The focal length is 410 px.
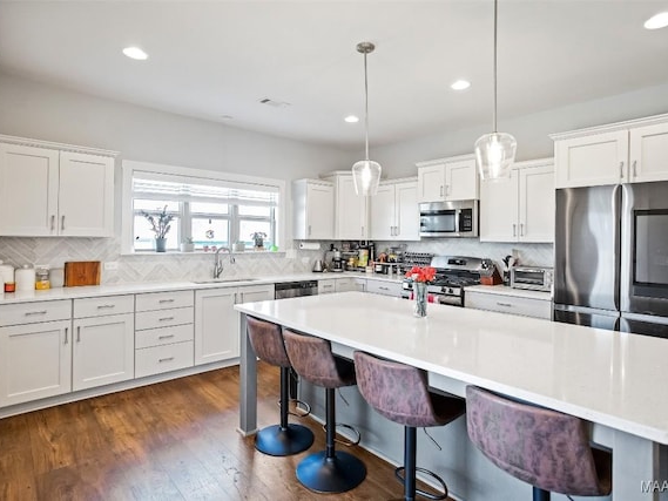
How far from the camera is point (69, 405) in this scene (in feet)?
11.1

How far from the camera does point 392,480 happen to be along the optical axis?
2.32 meters

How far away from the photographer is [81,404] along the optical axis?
134 inches

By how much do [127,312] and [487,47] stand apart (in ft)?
11.9

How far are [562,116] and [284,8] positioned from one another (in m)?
3.11

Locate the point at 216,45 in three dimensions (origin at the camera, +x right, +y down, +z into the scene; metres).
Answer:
(-0.82, -1.43, 2.85)

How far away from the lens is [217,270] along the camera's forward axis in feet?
15.8

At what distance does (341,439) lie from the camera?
2777 mm

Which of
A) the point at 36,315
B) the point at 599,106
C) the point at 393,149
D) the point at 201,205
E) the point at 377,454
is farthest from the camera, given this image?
the point at 393,149

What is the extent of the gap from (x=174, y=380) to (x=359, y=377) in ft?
9.05

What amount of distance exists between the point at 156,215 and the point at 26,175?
1.27 m

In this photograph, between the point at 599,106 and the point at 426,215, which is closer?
the point at 599,106

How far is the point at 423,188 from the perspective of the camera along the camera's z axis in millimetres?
4994

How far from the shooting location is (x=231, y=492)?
7.33ft

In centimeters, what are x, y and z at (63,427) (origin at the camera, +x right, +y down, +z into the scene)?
(-195, 128, 298)

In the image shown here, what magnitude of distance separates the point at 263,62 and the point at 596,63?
8.34 ft

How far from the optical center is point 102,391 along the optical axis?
142 inches

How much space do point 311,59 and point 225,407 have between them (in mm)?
2837

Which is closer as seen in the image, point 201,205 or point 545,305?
point 545,305

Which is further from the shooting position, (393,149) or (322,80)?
(393,149)

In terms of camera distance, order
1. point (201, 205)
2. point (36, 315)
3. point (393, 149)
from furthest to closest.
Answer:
point (393, 149) > point (201, 205) > point (36, 315)

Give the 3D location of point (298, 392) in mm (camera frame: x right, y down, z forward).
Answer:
(-284, 1150, 3304)

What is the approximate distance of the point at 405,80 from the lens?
344 centimetres
